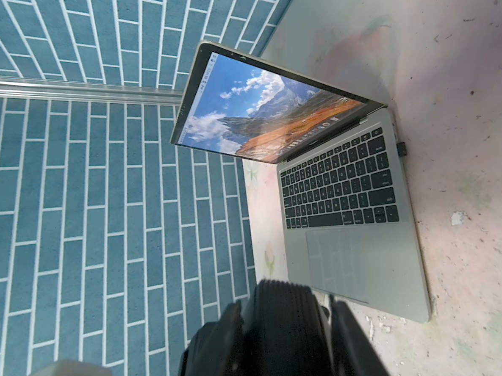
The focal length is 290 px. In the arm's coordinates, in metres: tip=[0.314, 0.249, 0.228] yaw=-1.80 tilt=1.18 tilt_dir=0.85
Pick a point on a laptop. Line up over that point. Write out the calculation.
Laptop: at (256, 112)
Going straight down, the gripper lands at: (287, 312)
Gap right in the image ≈ -0.248 m
Gap up in the image ≈ 0.091 m
Image right, in the arm's axes = (cos(yaw), sin(yaw)) = (cos(-1.80), sin(-1.80)) = (-0.227, -0.974)
Image up, in the arm's axes = (-sin(yaw), cos(yaw)) = (0.974, -0.227)
Move = gap right × image right + gap up × image up = -0.248 × (-0.227, -0.974) + 0.091 × (0.974, -0.227) = (0.145, 0.221) m
Goal = tip + move = (0.314, 0.249) + (0.145, 0.221) = (0.459, 0.470) m
Distance to move = √(0.145² + 0.221²) = 0.264 m
Lined up to begin with (within 0.02 m)? 0.264 ≥ 0.02, so no
